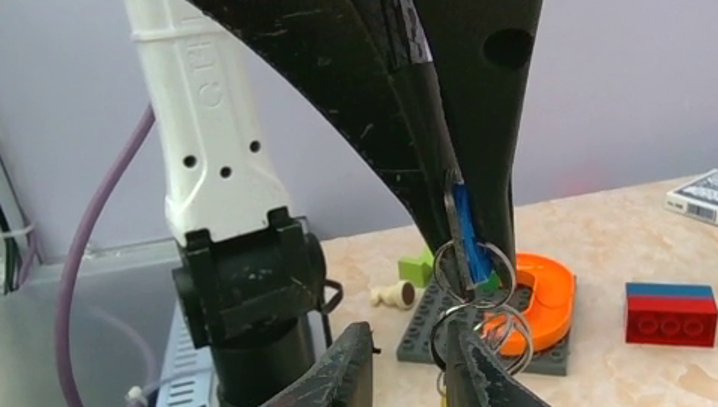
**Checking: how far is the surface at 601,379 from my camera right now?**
437 millimeters

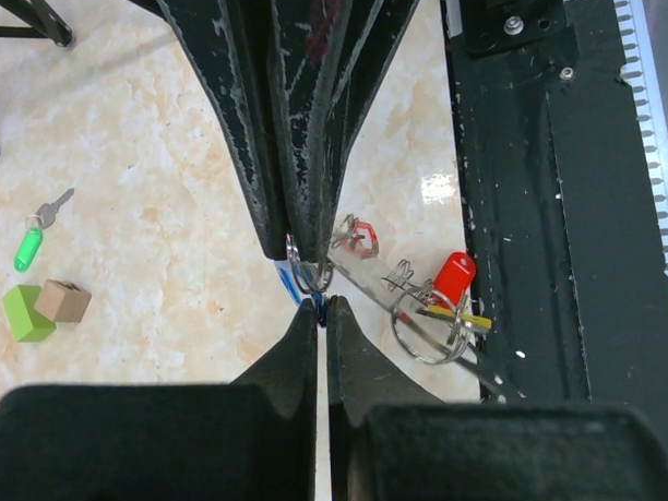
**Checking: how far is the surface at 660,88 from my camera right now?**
310 millimeters

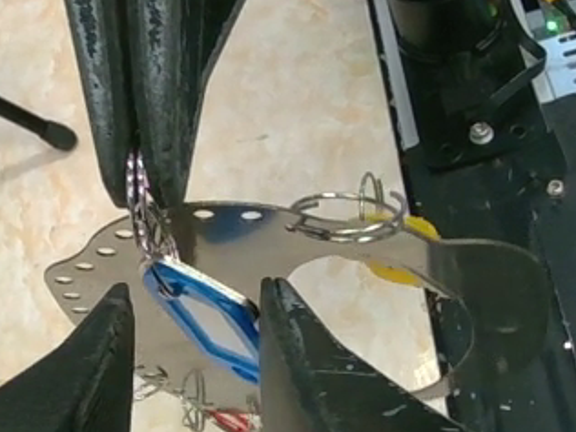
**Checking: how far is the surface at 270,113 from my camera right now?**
539 millimeters

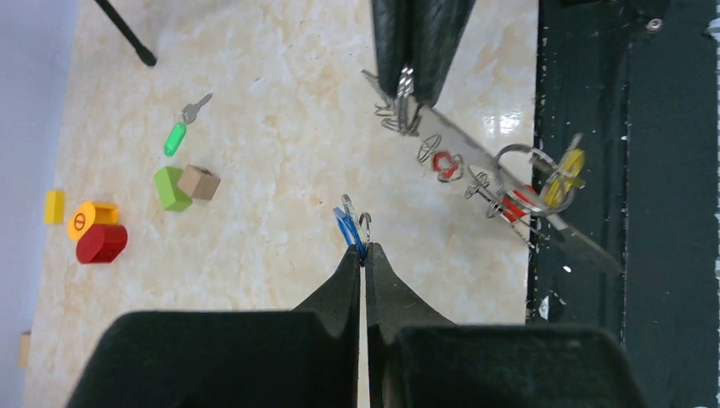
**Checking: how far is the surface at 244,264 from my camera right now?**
414 millimeters

